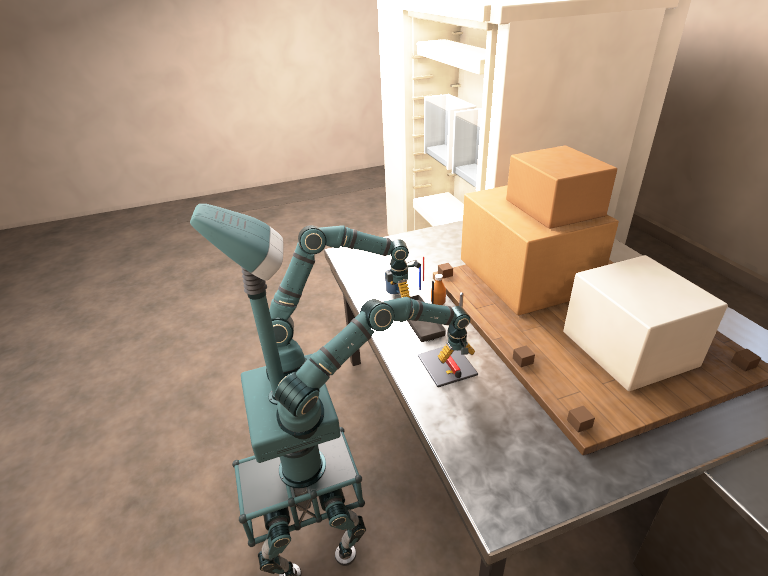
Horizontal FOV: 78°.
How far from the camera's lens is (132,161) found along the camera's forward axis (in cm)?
536.4

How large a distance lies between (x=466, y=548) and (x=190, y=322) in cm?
258.8

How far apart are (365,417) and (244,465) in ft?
3.116

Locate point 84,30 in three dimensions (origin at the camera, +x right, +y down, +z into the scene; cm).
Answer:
(-289.8, -249.2, 462.8)

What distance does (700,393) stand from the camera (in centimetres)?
173.2

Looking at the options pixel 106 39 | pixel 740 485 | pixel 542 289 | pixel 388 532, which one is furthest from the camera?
pixel 106 39

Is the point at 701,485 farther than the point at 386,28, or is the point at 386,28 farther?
the point at 386,28

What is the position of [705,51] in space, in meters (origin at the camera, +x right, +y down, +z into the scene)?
(2.548, -1.874, 3.790)

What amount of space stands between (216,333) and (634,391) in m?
2.843

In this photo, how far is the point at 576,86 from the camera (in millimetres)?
2615

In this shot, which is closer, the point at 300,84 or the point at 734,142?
the point at 734,142

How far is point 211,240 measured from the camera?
4.260 ft

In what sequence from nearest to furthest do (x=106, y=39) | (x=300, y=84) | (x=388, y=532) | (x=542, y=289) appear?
1. (x=542, y=289)
2. (x=388, y=532)
3. (x=106, y=39)
4. (x=300, y=84)

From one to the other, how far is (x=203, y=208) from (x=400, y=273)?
0.803 m

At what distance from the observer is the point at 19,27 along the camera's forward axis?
4.455m

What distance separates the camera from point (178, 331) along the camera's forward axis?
3625mm

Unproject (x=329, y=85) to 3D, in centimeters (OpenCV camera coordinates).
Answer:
(-64.6, -240.0, 566.8)

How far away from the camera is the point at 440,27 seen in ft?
11.039

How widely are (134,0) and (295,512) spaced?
5027mm

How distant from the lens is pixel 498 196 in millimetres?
2318

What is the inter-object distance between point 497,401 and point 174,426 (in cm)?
203.2

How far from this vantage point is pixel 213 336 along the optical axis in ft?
11.670

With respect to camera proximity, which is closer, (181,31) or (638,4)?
(638,4)
